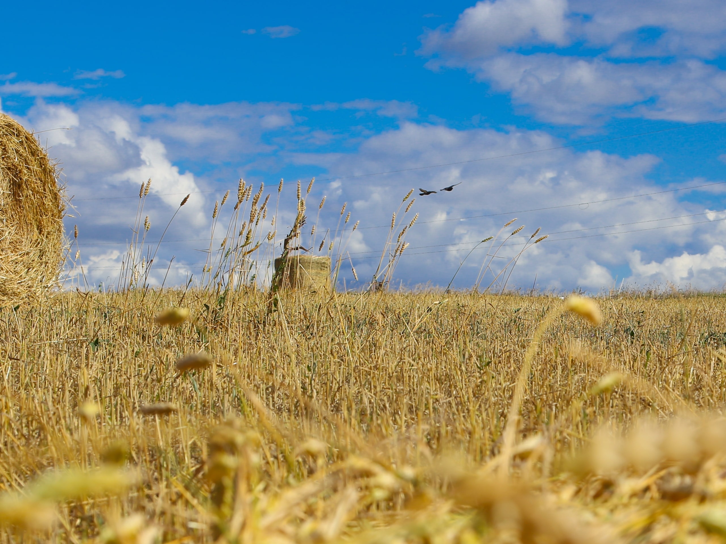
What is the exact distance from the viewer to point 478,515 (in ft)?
3.36

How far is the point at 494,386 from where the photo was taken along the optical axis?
10.4ft

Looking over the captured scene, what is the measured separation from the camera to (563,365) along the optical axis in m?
3.79

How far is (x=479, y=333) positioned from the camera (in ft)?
17.5

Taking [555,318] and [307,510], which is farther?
[555,318]

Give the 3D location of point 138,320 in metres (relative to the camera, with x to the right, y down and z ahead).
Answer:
(-1.46, 0.31, 5.15)

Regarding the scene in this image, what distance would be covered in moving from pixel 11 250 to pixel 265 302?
3853 mm

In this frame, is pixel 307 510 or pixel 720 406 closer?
pixel 307 510

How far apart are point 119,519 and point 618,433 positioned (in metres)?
1.44

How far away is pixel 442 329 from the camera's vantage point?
5.34m

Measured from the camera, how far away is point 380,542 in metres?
0.99

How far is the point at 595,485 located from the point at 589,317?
17.2 inches

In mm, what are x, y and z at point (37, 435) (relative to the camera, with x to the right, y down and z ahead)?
(-1045, 527, 2547)

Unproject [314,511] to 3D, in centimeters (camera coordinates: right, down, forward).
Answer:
(-9, 43, 140)

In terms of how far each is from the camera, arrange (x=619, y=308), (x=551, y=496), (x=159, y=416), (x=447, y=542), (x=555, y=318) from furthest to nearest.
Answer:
(x=619, y=308) → (x=555, y=318) → (x=159, y=416) → (x=551, y=496) → (x=447, y=542)

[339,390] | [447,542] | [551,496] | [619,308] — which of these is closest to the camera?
[447,542]

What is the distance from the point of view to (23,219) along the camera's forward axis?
27.9 ft

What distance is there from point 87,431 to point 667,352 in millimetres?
3402

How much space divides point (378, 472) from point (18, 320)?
16.3 feet

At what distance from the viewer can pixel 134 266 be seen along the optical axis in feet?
20.1

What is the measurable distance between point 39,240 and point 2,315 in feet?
9.47

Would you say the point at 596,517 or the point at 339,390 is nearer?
the point at 596,517

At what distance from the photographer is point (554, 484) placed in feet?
4.92
